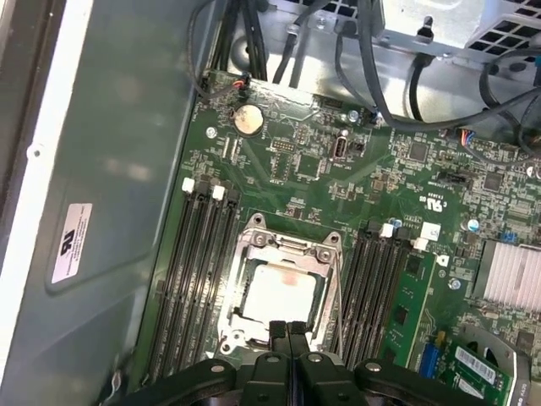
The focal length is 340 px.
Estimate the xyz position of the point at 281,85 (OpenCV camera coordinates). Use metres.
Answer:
(0.009, -0.086, 0.236)

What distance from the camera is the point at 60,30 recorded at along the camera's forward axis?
87mm

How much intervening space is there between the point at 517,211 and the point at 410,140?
0.306ft

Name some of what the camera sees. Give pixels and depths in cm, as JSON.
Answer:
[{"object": "thin metal cpu cover", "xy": [287, 249], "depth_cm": 23.2}, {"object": "pale square cpu", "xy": [275, 292], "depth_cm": 23.0}]

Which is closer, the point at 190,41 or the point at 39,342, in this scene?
the point at 39,342

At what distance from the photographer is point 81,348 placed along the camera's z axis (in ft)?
0.53

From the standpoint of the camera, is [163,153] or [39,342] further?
[163,153]

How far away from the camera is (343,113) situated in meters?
0.24

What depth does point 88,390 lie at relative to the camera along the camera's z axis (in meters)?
0.18

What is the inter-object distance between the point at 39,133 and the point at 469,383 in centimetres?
24.1

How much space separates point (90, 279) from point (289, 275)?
0.12 meters

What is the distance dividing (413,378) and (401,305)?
0.13m

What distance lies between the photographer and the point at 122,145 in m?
0.15

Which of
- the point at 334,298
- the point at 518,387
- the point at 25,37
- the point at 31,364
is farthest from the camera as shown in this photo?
the point at 334,298

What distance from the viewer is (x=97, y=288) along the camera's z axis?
0.16 m

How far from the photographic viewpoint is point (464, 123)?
0.23m

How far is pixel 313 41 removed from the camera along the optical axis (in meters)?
0.25

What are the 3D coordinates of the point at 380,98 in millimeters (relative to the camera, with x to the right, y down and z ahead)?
(67, -65, 200)
